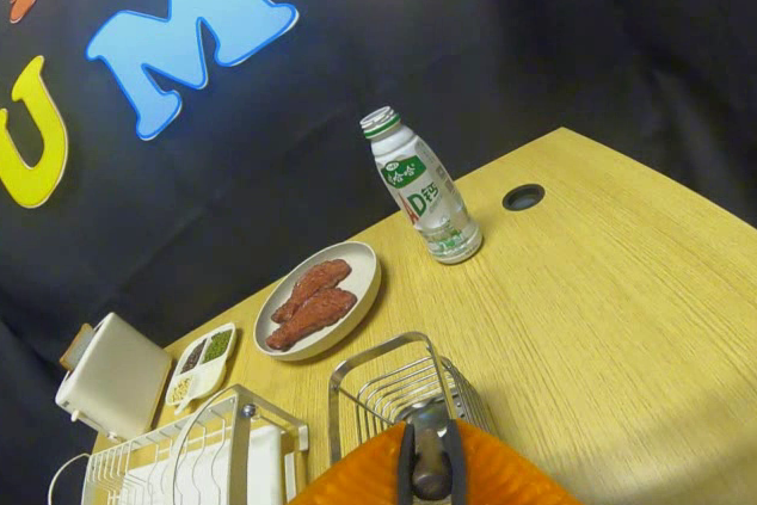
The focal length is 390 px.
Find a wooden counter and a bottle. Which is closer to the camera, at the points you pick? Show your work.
Wooden counter: pixel (675, 338), depth ~ 21.9 cm
Bottle: pixel (423, 186), depth ~ 35.6 cm
Comparison: 21.9 < 35.6
Answer: wooden counter
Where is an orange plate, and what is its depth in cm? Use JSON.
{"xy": [493, 484], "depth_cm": 9.6}
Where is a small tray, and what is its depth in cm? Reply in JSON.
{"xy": [201, 362], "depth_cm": 51.1}
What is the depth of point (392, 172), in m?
0.350
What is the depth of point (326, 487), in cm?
9.1
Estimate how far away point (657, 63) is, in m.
0.509
